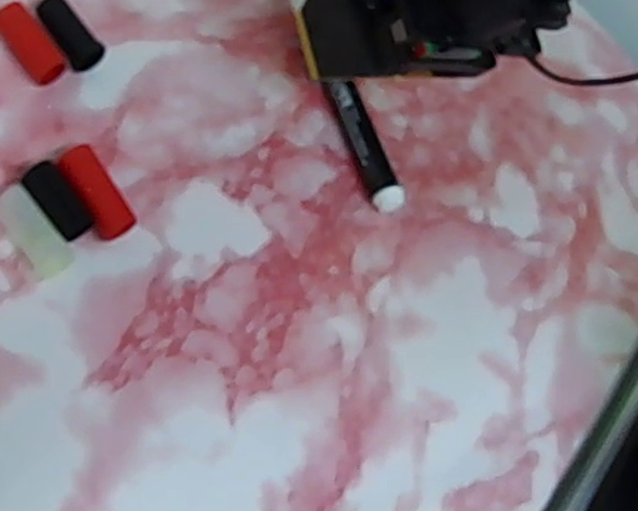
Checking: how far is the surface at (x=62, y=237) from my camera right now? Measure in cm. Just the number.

31.0

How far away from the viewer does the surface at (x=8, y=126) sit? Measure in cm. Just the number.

32.8

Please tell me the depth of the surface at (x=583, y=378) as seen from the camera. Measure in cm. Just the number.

43.0

